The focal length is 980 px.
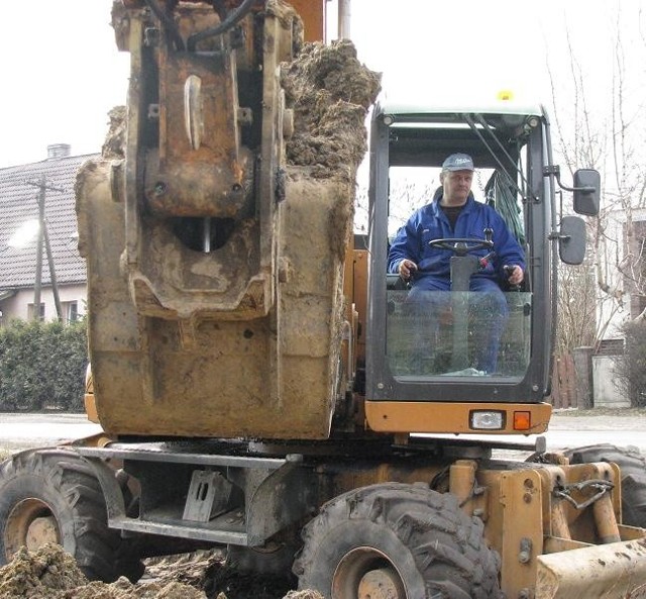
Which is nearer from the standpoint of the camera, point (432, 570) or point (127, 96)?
point (127, 96)

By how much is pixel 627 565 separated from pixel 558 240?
62.2 inches

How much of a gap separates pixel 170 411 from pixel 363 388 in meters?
1.24

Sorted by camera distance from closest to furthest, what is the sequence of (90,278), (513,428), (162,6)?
(162,6)
(90,278)
(513,428)

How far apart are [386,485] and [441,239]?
50.9 inches

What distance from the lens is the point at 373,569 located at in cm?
444

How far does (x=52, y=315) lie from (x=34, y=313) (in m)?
1.81

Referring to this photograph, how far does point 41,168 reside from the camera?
34250mm

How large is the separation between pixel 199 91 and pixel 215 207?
0.38 meters

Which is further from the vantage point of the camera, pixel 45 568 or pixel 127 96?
pixel 45 568

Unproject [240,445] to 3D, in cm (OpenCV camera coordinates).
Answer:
(-48, 85, 572)

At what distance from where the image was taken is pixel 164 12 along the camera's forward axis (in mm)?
3133

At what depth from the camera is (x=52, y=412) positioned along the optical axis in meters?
23.4

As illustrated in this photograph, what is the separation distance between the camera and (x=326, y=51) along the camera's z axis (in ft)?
14.7

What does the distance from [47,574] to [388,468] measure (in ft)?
5.54

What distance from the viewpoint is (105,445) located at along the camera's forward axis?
19.3ft

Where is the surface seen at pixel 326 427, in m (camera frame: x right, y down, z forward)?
(0.01, 0.54, 4.13)

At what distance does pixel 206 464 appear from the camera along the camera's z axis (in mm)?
5074

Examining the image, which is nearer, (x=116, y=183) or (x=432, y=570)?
(x=116, y=183)

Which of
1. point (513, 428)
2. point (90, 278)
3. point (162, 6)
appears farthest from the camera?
point (513, 428)

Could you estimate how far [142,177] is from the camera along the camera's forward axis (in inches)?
128

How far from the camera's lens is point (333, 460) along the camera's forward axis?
5121 millimetres

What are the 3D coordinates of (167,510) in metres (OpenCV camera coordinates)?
(-0.85, 1.15, 5.35)
